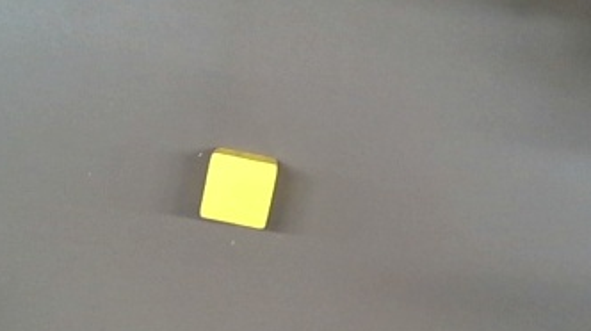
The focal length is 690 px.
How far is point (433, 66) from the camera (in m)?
0.54
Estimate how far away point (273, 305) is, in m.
0.57
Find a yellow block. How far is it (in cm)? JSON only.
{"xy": [241, 178], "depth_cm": 50.8}
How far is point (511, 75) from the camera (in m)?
0.54
